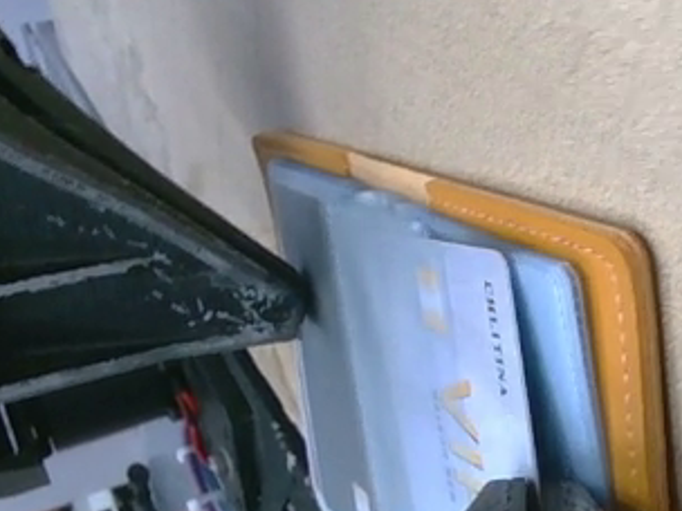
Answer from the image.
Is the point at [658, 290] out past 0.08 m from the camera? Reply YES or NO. YES
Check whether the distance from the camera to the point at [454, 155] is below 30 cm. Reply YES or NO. YES
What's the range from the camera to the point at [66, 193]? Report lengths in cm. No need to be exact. About 21 cm.
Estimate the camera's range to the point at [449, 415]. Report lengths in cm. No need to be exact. Depth: 17 cm.
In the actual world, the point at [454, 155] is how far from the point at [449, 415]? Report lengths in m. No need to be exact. They're about 0.04 m apart.
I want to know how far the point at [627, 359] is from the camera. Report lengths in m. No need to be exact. 0.12 m.
